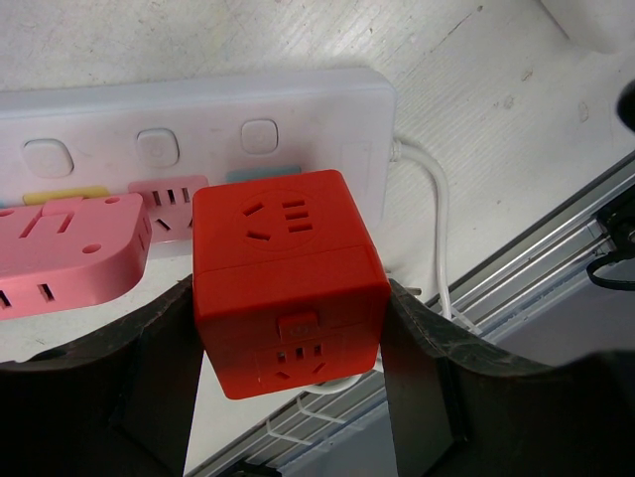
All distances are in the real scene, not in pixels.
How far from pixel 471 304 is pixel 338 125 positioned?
8.76 inches

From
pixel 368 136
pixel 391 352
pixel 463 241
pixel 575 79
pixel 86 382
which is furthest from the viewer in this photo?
pixel 463 241

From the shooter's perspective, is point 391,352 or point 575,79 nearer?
point 391,352

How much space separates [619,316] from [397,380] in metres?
0.396

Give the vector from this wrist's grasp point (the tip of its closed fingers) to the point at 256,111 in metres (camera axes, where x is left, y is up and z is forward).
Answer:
(0.016, 0.070, 0.009)

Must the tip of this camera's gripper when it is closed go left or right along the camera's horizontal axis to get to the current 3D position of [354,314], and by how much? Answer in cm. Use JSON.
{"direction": "right", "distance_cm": 1.9}

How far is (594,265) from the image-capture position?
0.312 metres

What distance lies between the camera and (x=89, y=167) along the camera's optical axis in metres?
0.157

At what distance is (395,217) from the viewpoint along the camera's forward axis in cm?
24.6

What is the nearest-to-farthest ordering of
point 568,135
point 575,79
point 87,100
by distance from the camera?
point 87,100
point 575,79
point 568,135

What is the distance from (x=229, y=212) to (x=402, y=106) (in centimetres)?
11.5

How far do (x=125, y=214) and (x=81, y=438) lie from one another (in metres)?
0.098

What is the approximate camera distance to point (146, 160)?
16.0 cm

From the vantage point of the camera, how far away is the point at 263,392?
143 millimetres

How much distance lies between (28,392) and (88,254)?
8.3cm

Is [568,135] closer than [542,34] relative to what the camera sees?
No

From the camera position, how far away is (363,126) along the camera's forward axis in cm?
17.1

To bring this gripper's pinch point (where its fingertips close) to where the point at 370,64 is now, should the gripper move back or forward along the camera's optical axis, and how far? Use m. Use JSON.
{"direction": "forward", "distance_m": 0.035}

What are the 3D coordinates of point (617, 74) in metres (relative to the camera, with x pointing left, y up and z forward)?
(-0.171, 0.094, 0.215)

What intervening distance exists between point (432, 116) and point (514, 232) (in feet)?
0.404

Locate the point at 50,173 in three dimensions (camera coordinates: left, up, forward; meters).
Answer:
(0.104, 0.028, 0.155)

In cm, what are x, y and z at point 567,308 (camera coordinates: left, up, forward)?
(-23.9, -6.2, 35.9)

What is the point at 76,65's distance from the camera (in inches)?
6.31

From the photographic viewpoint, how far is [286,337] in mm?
122

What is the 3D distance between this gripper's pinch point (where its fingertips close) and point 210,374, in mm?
197

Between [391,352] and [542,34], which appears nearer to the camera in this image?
[391,352]

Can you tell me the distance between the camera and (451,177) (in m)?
0.236
